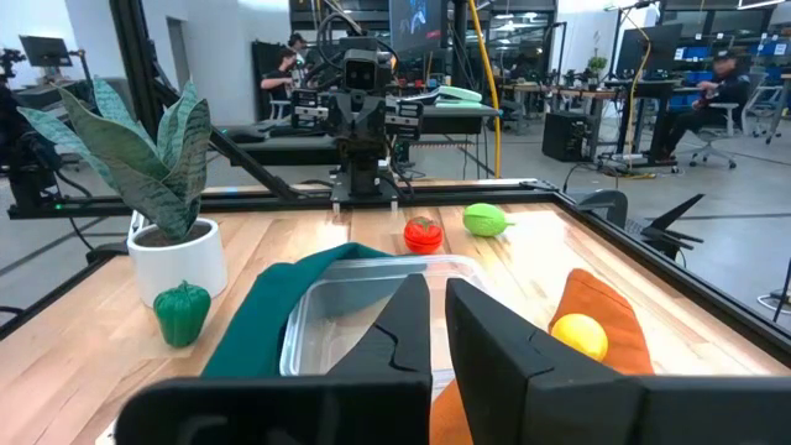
To move the teal cloth seen at <245, 357> farther from the frame's centre, would a right or left pan of the camera help?
a. left
b. right
b.

To slide the yellow lemon to the nearest side edge of the photo, which way should it move, left or right?
a. left
b. right
b.

For the teal cloth seen at <245, 357> to come early in a sideways sweep across the picture, which side should the sweep start on, left or right?
a. left
b. right
a.

Starting from the middle of the photo, should the arm slide right or left to avoid the orange cloth seen at <591, 298>?
a. left
b. right
a.

